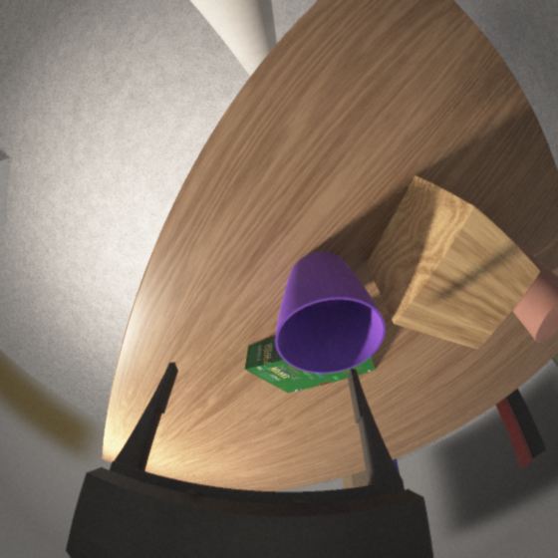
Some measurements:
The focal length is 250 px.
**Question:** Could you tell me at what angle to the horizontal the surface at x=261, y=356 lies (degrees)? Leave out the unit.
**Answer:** 90

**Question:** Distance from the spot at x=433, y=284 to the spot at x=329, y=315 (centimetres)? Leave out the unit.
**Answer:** 9

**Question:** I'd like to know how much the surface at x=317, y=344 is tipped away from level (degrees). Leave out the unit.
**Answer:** 83

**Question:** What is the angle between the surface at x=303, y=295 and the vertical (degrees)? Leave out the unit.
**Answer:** 5

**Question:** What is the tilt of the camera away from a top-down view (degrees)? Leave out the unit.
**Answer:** 34

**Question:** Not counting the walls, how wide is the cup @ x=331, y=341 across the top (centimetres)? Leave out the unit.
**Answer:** 6

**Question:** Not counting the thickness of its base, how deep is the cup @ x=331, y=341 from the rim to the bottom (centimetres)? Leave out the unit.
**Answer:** 6

